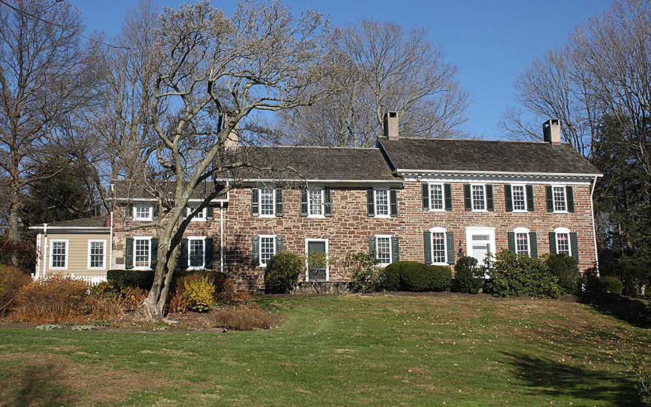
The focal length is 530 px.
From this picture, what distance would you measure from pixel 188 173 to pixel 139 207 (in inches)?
305

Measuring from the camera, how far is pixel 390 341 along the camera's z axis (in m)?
13.0

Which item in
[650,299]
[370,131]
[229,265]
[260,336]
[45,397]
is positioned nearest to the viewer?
[45,397]

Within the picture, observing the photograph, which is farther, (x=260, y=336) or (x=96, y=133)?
(x=96, y=133)

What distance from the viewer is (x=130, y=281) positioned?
2053 centimetres

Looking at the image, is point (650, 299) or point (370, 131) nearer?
point (650, 299)

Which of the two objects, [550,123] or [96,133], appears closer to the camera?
[96,133]

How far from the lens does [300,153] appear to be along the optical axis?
25.3 meters

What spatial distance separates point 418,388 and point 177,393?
4.01 metres

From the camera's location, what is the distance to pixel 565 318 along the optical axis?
18.5 m

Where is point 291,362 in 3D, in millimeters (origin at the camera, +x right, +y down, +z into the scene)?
(-652, 3029, 10164)

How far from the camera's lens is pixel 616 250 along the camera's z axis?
93.9 feet

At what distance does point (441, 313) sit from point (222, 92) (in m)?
9.85

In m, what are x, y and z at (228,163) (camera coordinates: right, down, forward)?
(-3.19, -1.30, 17.47)

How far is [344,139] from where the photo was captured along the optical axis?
3481 centimetres

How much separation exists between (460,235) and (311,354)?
49.8ft

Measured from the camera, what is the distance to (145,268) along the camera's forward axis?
23.2 meters

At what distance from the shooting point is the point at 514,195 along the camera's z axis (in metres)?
25.5

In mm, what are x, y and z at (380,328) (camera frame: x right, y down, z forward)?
(1514, 3427, 14617)

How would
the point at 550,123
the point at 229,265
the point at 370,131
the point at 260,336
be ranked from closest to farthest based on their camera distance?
the point at 260,336, the point at 229,265, the point at 550,123, the point at 370,131

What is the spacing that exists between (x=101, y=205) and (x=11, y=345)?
25.3 meters

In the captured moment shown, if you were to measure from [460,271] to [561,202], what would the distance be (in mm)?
7814

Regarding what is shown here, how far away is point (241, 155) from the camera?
1650cm
